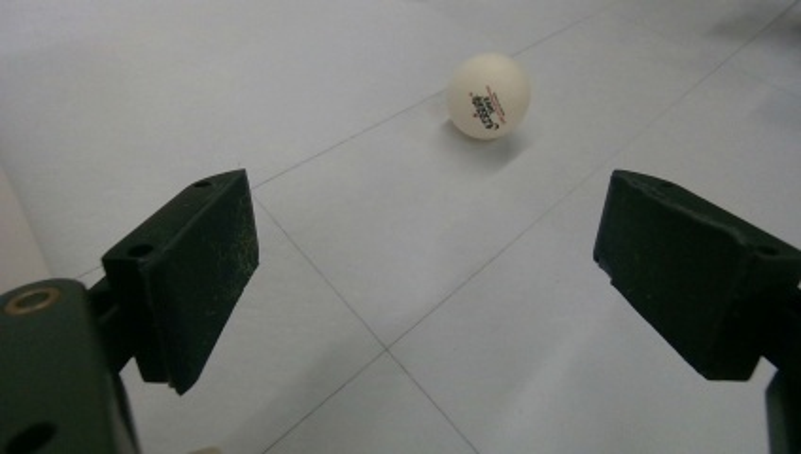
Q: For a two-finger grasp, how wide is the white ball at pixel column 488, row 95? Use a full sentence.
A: A gripper closing on the white ball at pixel column 488, row 95 needs an opening of about 3.7 cm.
